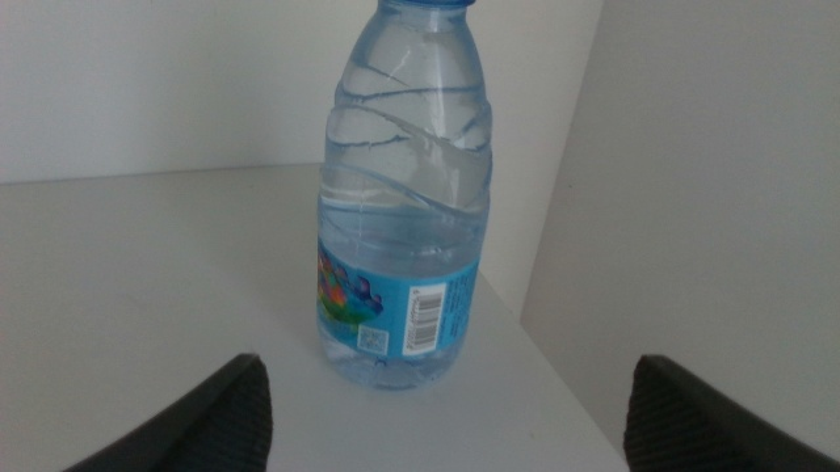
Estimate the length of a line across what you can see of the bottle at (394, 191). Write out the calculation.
Physical size: about 6.1 cm
Edges: (321, 187), (488, 198)
Size in pixels = sqrt((488 - 321)^2 + (198 - 187)^2) = 167 px
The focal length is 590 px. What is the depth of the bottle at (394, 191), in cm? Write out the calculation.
Depth = focal length * physical size / size in pixels = 590 * 6.1 / 167 = 21.6 cm
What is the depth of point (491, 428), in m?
0.241
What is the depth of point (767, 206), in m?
0.312
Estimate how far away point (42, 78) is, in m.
0.313
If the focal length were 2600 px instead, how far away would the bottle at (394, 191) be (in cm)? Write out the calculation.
Depth = focal length * physical size / size in pixels = 2600 * 6.1 / 167 = 95.0 cm
